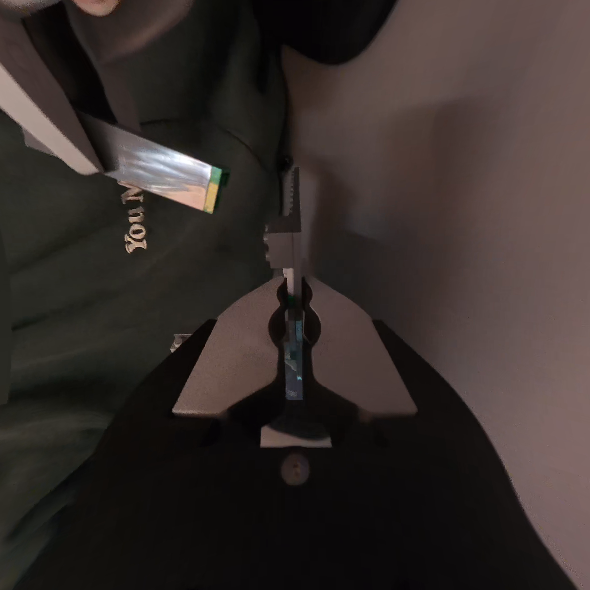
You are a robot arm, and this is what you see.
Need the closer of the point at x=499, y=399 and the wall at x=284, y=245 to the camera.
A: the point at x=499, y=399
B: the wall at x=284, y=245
B: the wall at x=284, y=245
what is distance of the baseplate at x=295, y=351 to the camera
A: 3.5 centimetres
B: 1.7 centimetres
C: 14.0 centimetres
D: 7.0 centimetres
C: 14.0 centimetres
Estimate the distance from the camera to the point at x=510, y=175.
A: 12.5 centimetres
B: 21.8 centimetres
A: 12.5 centimetres
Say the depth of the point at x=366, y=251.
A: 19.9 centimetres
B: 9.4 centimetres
A: 19.9 centimetres
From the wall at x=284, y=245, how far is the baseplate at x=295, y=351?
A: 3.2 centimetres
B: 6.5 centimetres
B: 6.5 centimetres
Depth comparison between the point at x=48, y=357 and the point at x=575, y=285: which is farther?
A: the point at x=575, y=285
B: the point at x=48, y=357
B: the point at x=48, y=357
